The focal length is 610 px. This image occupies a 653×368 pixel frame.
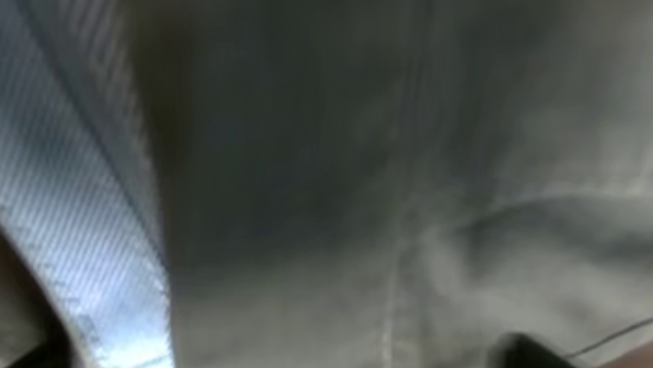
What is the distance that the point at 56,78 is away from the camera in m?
0.066

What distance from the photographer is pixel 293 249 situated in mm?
97

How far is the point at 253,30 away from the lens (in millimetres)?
71

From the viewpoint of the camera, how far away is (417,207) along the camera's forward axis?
4.02 inches

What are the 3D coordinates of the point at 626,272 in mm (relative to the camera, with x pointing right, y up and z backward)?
(67, -20, -141)

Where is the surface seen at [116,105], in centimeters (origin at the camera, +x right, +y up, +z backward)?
(-2.5, 0.9, -7.0)

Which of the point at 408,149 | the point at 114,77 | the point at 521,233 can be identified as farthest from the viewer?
the point at 521,233

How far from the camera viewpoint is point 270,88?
7.7 centimetres

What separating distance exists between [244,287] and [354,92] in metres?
0.038

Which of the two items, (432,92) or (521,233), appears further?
(521,233)

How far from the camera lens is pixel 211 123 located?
0.251ft

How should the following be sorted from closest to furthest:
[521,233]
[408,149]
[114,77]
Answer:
1. [114,77]
2. [408,149]
3. [521,233]

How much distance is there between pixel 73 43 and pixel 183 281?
0.042 meters

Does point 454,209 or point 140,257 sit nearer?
point 140,257

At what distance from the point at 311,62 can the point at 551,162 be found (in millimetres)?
59

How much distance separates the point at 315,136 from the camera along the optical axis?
84mm

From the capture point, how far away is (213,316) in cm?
10.0

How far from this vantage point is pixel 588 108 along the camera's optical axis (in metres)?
0.108

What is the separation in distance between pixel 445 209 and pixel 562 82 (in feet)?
0.092

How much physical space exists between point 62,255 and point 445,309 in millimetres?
75

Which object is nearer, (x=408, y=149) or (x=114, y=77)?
(x=114, y=77)

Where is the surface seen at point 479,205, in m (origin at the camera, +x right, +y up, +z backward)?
(0.027, -0.004, -0.109)
